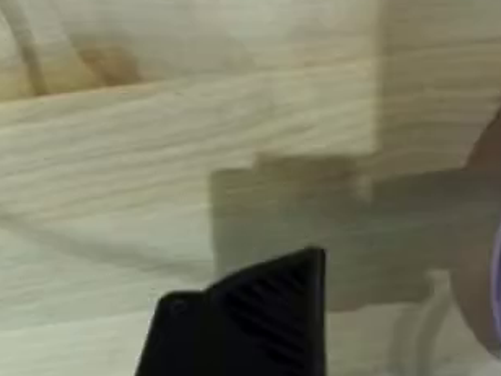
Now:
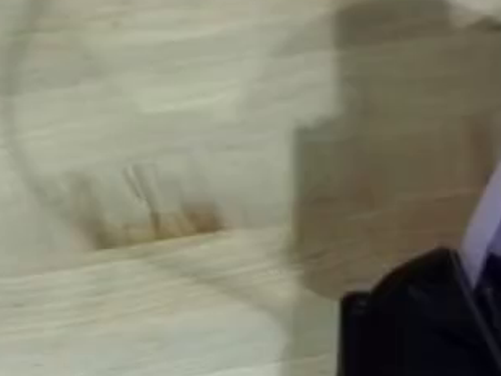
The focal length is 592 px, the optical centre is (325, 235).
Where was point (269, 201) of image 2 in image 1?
[215, 29]
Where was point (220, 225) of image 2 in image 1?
[138, 72]
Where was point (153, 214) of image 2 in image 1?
[24, 48]
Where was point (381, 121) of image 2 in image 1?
out of view
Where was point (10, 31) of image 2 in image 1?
out of view
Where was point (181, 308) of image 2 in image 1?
[84, 208]
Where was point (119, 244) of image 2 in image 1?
out of view
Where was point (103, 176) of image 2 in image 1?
out of view
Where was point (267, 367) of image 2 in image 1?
hidden
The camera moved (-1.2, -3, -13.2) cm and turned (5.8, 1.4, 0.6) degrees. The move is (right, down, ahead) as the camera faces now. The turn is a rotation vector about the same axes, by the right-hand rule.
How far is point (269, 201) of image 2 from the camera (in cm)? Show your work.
In image 1: (215, 29)
Lens distortion: small
Corrected for the turn = (215, 29) rotated by (-5.8, -1.4, -0.6) degrees = (202, 94)
Disparity in y = 94 - 201 = -107 px
Pixels from centre = 94 - 235 = -141 px
Depth = (focal length * move down - pixels from centre * move ahead) / disparity = (592 * (-3) - (-141) * (-13.2)) / (-107) = (-1776 - 1861.2) / (-107) = -3637.2 / (-107) = 34.0 cm
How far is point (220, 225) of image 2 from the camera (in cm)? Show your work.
In image 1: (138, 72)
Lens distortion: small
Corrected for the turn = (138, 72) rotated by (-5.8, -1.4, -0.6) degrees = (125, 136)
Disparity in x = 125 - 220 = -95 px
Pixels from centre = 125 - 325 = -200 px
Depth = (focal length * move right - pixels from centre * move ahead) / disparity = (592 * (-1.2) - (-200) * (-13.2)) / (-95) = (-710.4 - 2640) / (-95) = -3350.4 / (-95) = 35.3 cm
